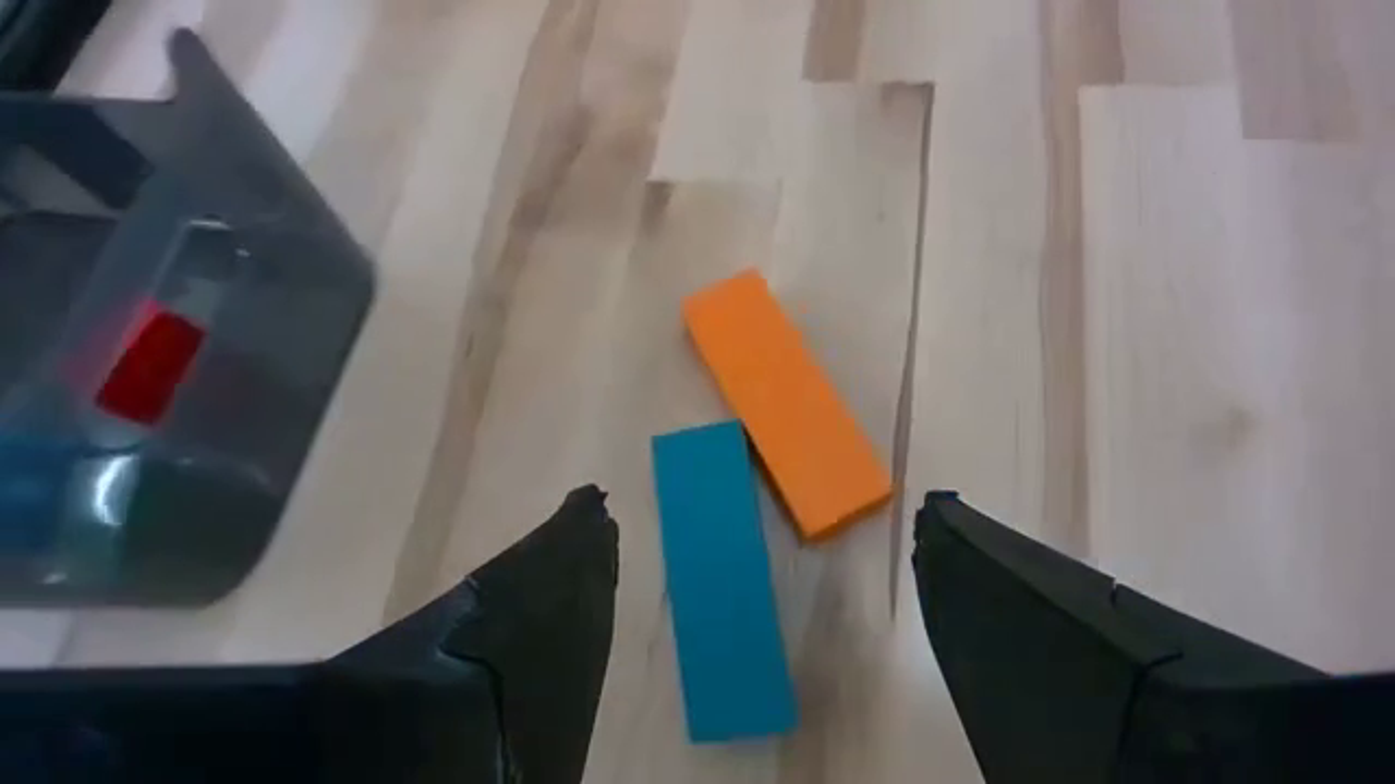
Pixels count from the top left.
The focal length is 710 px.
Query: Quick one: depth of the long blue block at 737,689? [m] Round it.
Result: 0.16 m
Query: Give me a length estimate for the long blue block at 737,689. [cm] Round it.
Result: 7 cm
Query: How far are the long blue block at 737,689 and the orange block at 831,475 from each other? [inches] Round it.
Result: 2 in
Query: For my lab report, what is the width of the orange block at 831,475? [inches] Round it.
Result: 1 in
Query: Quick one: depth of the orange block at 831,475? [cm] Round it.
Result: 17 cm
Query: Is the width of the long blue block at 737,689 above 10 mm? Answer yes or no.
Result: yes
